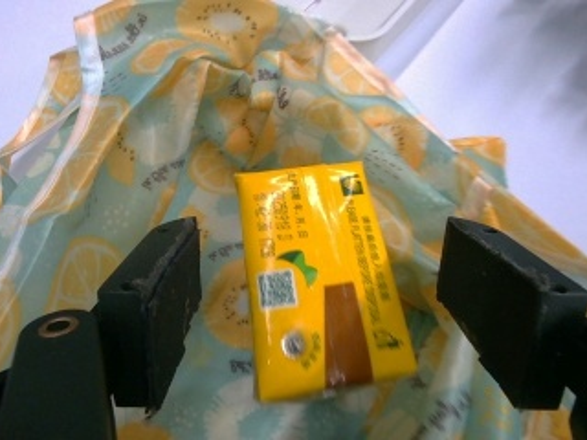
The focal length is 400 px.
Is the gap between the camera and the yellow tissue packet at (320, 275) smaller than 8 cm?
[a] Yes [b] No
b
From the camera's point of view, which is nearer: the spot at (140, 330) or the spot at (270, 275)?
[a] the spot at (140, 330) [b] the spot at (270, 275)
a
What's the distance to the spot at (318, 220) from the camera position?
[a] 8.2 cm [b] 13.0 cm
b
depth from camera for the spot at (121, 312)
[a] 0.7 cm [b] 6.7 cm [c] 3.2 cm [d] 1.5 cm
b
Please give distance of the spot at (270, 275) from the spot at (294, 376).
[a] 6.0 cm [b] 4.2 cm [c] 3.0 cm
c
Need the closer of the spot at (294, 376) and the spot at (50, 149) to the camera.
[a] the spot at (50, 149) [b] the spot at (294, 376)
b
